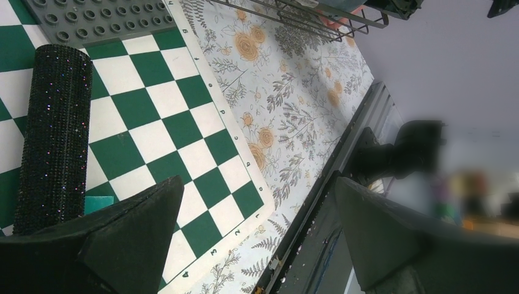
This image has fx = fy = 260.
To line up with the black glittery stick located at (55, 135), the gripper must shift left.
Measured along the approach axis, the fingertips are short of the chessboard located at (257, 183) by 10.8 centimeters.
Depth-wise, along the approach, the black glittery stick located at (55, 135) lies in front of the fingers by 4.7 centimeters.
